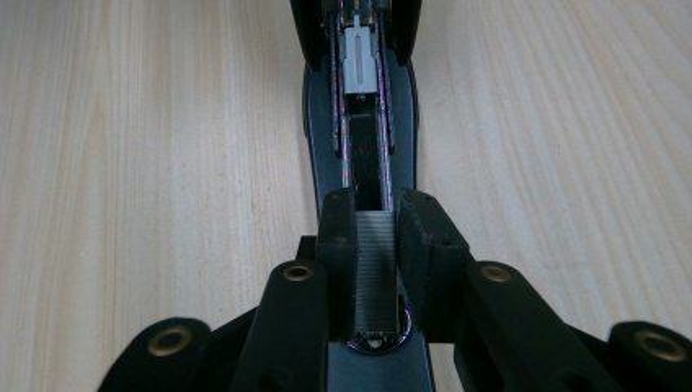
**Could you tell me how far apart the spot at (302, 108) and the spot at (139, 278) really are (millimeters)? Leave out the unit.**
107

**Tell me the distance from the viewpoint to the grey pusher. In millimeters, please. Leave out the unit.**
135

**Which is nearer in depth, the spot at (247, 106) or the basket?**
can't see any basket

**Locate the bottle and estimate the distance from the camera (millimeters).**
not found

